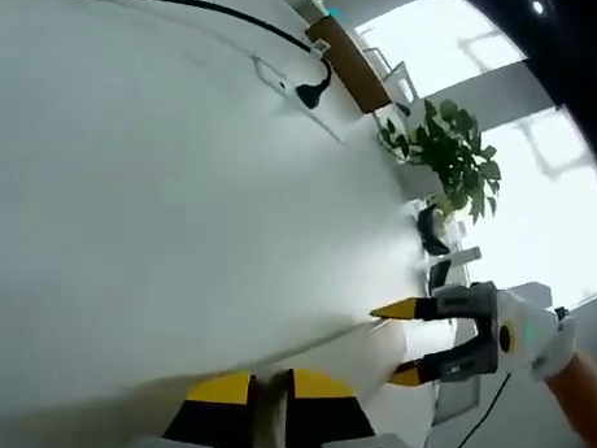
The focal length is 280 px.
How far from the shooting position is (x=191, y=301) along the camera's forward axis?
0.12 m

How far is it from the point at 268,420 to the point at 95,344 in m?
0.09

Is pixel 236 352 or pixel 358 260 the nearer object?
pixel 236 352

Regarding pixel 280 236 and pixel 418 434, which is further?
pixel 418 434

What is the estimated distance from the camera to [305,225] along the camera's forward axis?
0.24m

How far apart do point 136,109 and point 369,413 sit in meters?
0.32

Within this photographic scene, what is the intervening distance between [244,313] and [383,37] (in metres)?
4.42

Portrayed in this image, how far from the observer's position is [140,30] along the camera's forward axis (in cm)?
14.6

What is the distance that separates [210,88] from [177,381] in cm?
20.2

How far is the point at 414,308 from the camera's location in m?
0.24

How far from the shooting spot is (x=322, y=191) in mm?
292

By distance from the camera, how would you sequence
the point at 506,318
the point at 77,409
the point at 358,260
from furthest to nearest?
the point at 358,260 > the point at 506,318 > the point at 77,409

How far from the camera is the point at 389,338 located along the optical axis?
0.26m

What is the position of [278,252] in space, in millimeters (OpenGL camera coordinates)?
(-14, -20, -193)

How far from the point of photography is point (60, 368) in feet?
0.20

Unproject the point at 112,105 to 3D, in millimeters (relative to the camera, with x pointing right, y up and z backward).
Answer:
(-100, 68, -115)

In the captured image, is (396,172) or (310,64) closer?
(310,64)

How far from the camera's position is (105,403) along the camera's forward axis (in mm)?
69

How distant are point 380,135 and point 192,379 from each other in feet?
2.49

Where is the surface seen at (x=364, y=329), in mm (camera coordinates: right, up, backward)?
(59, -91, -225)

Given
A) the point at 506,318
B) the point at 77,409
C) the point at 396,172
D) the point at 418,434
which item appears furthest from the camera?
the point at 396,172

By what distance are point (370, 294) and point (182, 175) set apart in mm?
251

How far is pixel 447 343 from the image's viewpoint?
0.87m
